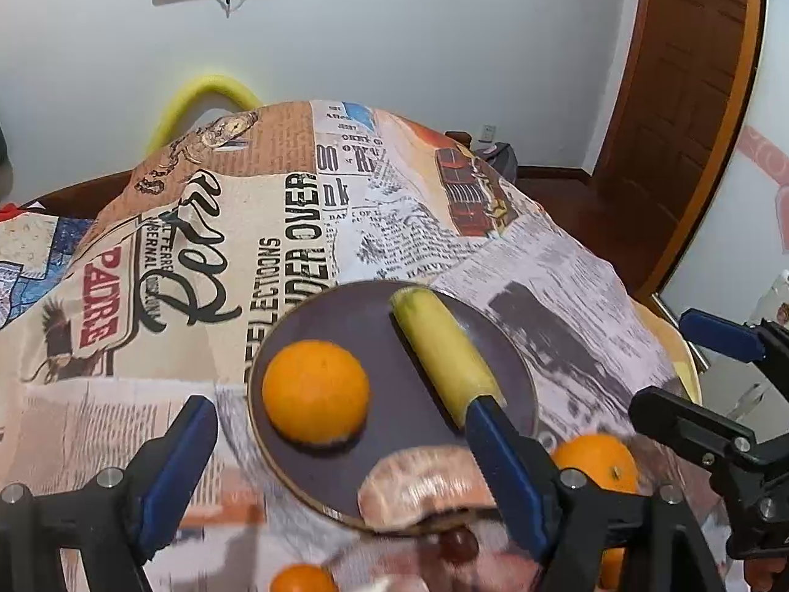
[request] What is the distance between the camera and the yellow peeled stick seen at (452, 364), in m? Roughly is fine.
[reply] approx. 0.23 m
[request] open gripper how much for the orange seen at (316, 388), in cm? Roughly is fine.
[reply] approx. 6 cm
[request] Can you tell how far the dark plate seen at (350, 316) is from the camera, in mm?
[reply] approx. 290 mm
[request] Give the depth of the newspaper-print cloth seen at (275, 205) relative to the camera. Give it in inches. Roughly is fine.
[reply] approx. 18 in
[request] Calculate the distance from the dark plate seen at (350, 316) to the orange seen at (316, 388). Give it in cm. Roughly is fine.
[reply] approx. 10 cm
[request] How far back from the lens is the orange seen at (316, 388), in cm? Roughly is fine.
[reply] approx. 20 cm
